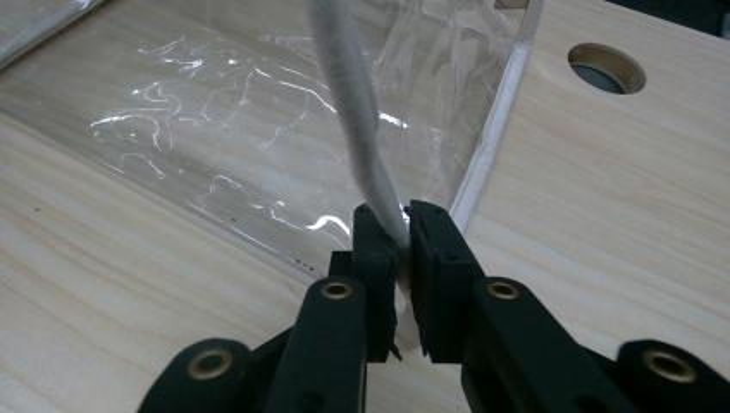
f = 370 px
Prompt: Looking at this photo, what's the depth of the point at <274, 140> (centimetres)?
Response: 18.6 cm

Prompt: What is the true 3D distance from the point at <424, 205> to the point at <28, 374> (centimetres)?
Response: 14.3 cm

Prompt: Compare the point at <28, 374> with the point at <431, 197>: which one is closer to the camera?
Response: the point at <28, 374>

